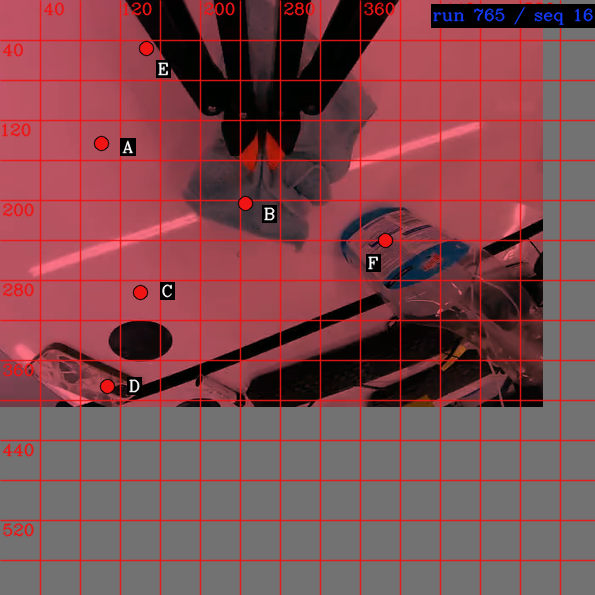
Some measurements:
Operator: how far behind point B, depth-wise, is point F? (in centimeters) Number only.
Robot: 7.7
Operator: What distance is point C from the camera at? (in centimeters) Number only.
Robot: 28.1
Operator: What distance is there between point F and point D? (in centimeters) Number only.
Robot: 48.4
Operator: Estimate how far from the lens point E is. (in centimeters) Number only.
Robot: 18.9
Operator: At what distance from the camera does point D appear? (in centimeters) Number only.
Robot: 31.6
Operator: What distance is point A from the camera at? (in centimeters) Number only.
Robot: 21.1
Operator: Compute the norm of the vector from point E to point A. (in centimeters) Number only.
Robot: 10.6
